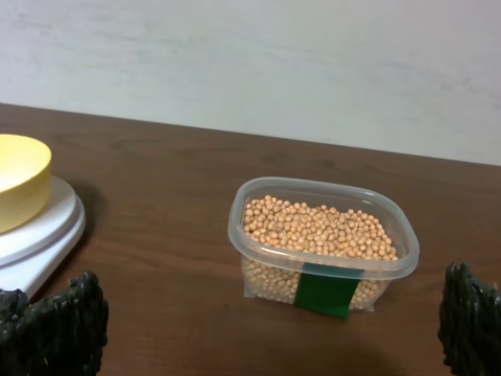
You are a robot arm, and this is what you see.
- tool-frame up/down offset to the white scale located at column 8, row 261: 9 centimeters down
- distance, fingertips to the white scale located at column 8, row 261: 27 centimeters
